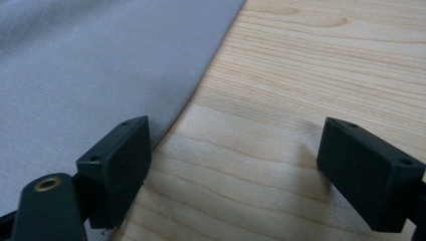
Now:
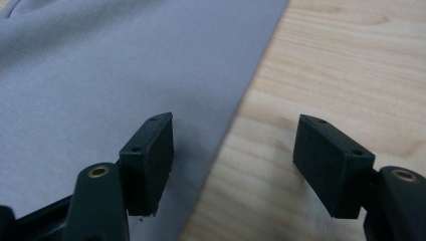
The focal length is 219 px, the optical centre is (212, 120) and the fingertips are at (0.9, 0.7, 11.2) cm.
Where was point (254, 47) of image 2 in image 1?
[202, 56]
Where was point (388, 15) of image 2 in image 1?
[347, 16]
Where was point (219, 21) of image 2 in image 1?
[167, 27]
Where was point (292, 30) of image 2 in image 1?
[245, 35]
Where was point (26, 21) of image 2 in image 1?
out of view
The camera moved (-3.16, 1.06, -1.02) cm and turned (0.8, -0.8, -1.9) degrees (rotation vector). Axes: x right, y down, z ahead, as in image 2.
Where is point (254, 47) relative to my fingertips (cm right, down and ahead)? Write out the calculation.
Same point in image 1: (202, 56)
Lens distortion: small
Corrected for the turn = (202, 56) rotated by (-0.8, 0.8, 1.9) degrees = (207, 59)
Shift in x = 207 - 254 = -47 px
Pixels from centre = 207 - 212 = -5 px
Depth = (focal length * move right - pixels from centre * move ahead) / shift = (219 * (-3.16) - (-5) * (-1.02)) / (-47) = (-692.04 - 5.1) / (-47) = -697.14 / (-47) = 14.8 cm
Right of the camera = (x - centre x) * depth / focal length = (254 - 212) * 14.8 / 219 = 2.8 cm
Down from the camera = (y - centre y) * depth / focal length = (47 - 120) * 14.8 / 219 = -4.9 cm
From the fingertips = (right, down, depth) - fingertips = (2.8, -4.9, 14.8) - (0.9, 0.7, 11.2) = (1.9, -5.6, 3.6) cm
Between the fingers? no
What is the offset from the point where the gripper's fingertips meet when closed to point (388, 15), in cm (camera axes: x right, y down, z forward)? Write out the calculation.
Same point in image 1: (347, 16)
Lens distortion: small
Corrected for the turn = (347, 16) rotated by (-0.8, 0.8, 1.9) degrees = (354, 23)
Shift in x = 354 - 388 = -34 px
Pixels from centre = 354 - 212 = 142 px
Depth = (focal length * move right - pixels from centre * move ahead) / shift = (219 * (-3.16) - 142 * (-1.02)) / (-34) = (-692.04 - (-144.84)) / (-34) = -547.2 / (-34) = 16.1 cm
Right of the camera = (x - centre x) * depth / focal length = (388 - 212) * 16.1 / 219 = 12.9 cm
Down from the camera = (y - centre y) * depth / focal length = (15 - 120) * 16.1 / 219 = -7.7 cm
From the fingertips = (right, down, depth) - fingertips = (12.9, -7.7, 16.1) - (0.9, 0.7, 11.2) = (12.0, -8.4, 4.9) cm
Between the fingers? no
